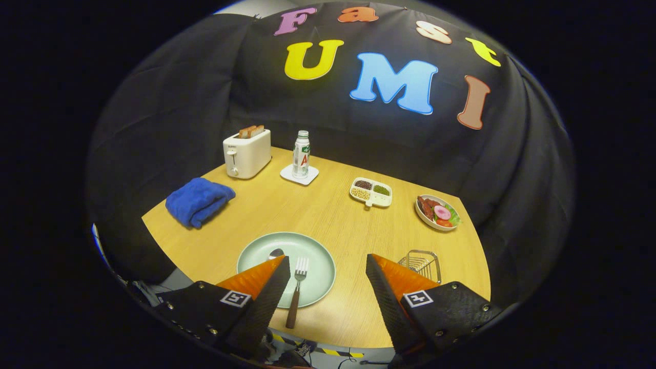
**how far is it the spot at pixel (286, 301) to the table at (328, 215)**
29.8cm

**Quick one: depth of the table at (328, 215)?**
48.0cm

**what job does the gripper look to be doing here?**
It looks like it's arranging a breakfast table, with the open jaws near the plate and cutlery.

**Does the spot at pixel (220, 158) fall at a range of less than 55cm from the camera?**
No

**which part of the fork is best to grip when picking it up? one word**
Handle

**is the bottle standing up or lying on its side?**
The bottle is standing upright on a white coaster-like base.

